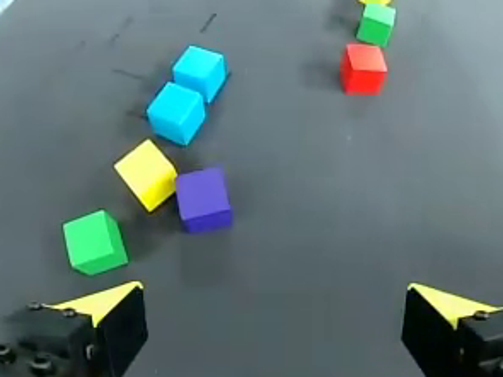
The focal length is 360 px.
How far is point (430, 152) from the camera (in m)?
0.273
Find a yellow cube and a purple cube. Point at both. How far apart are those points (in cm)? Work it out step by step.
Yellow cube: at (149, 174), depth ≈ 21.9 cm
Purple cube: at (202, 191), depth ≈ 21.6 cm
Offset across the image ≈ 3.7 cm
Depth offset = 21.9 − 21.6 = 0.3 cm
Straight-line distance = √(offset across the image² + depth offset²) = √(3.7² + 0.3²) = 3.7 cm
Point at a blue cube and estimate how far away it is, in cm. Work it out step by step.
Pixel: (176, 111)
Opposite edges: (162, 135), (191, 91)
Apparent span = √((191 − 162)² + (135 − 91)²) = 53 px
True span ≈ 3.8 cm
Distance = focal length × true span ÷ apparent span = 360 × 3.8 ÷ 53 = 25.8 cm
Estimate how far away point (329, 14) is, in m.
0.350
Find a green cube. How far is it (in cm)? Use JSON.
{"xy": [92, 236], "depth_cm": 19.7}
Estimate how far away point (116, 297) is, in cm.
8.9
